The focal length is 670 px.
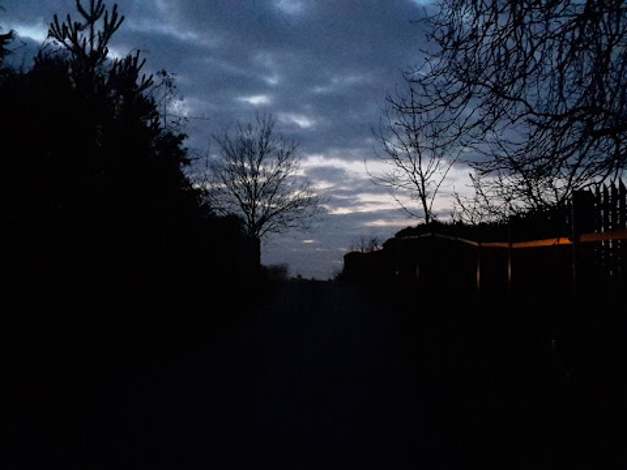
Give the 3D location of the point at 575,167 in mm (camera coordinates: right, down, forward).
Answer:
(2482, -638, 6271)

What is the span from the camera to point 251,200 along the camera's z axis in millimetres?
37019

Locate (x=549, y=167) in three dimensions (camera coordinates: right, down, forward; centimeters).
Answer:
(228, -65, 641)

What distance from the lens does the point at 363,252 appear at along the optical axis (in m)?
25.2

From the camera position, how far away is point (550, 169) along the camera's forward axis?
6418mm

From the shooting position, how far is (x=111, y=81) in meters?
15.3

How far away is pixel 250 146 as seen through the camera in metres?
36.9

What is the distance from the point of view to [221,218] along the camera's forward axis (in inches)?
715

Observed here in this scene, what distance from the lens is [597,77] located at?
5.74 metres

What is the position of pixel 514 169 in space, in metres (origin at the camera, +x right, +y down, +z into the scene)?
(2.08, -0.68, 6.86)

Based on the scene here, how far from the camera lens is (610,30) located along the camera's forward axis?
5.62 m

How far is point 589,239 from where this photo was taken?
5625 millimetres
